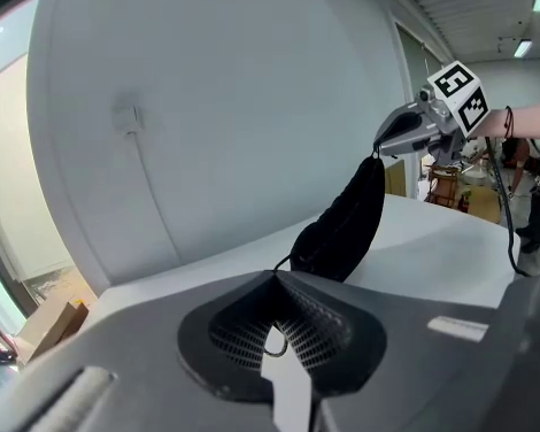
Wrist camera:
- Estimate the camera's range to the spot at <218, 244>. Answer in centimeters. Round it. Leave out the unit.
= 68
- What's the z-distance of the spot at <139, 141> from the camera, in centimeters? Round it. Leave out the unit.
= 45
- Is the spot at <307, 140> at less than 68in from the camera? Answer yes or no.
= yes
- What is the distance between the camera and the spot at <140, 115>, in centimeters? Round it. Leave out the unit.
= 42
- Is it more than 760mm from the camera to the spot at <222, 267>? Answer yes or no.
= no
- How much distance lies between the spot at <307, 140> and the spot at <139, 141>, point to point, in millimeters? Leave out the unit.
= 661
